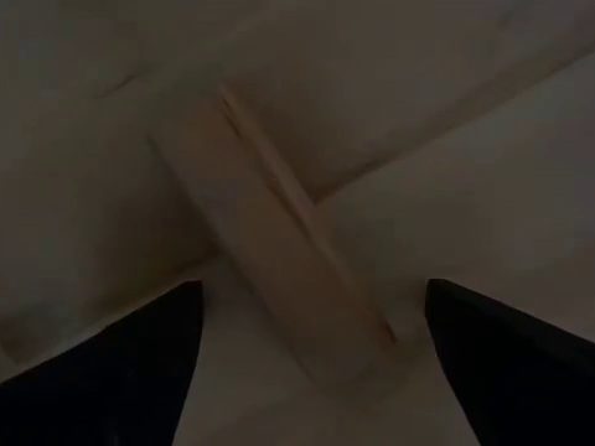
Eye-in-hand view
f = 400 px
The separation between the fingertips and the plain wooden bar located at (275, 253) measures 16 mm.
